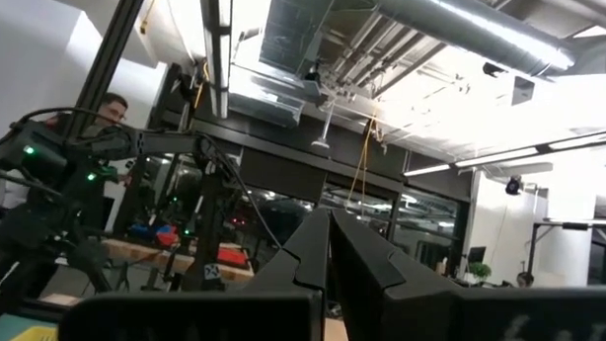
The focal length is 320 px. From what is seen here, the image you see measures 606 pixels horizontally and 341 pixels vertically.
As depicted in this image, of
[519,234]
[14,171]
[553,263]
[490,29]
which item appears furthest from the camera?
[519,234]

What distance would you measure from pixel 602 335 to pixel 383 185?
4.880 metres

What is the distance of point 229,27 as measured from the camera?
115.51 inches

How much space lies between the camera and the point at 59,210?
467mm

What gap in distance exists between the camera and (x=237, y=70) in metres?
3.977

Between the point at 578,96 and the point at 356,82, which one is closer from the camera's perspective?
the point at 578,96

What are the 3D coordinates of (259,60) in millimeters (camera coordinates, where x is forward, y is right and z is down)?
(3587, -486, -1217)

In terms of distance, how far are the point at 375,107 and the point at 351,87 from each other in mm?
501

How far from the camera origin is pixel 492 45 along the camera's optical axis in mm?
2185

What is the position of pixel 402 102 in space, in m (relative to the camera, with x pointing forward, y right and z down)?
(3.955, 1.225, -0.840)

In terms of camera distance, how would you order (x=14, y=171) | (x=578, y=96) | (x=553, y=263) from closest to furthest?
(x=14, y=171) → (x=578, y=96) → (x=553, y=263)

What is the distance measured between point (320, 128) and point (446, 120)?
1748 millimetres

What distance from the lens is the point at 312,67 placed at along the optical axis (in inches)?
144.35

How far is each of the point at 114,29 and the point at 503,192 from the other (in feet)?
16.749

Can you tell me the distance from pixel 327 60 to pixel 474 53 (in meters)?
1.779

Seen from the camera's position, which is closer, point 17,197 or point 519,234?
point 17,197

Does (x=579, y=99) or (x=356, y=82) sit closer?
(x=579, y=99)

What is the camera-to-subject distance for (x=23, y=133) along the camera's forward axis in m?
0.437

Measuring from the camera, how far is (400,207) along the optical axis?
15.593 feet

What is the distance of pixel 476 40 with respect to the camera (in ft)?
7.090

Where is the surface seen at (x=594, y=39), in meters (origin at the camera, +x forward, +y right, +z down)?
(2.282, 2.114, -0.950)

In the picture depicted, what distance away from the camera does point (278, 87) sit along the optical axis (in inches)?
158.13

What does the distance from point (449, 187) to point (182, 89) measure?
4018mm
